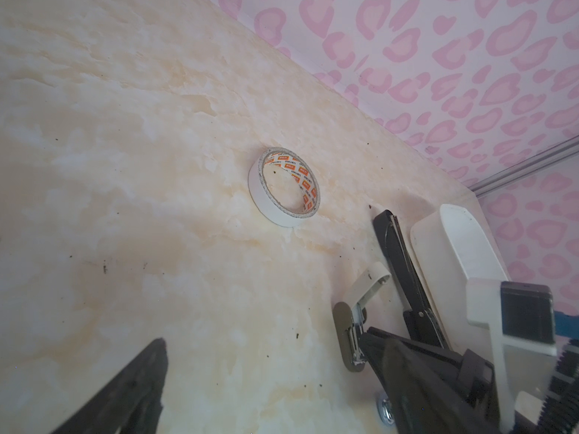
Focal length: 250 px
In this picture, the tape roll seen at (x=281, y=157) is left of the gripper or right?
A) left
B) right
B
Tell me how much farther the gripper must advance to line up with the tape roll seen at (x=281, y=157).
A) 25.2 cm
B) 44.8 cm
A
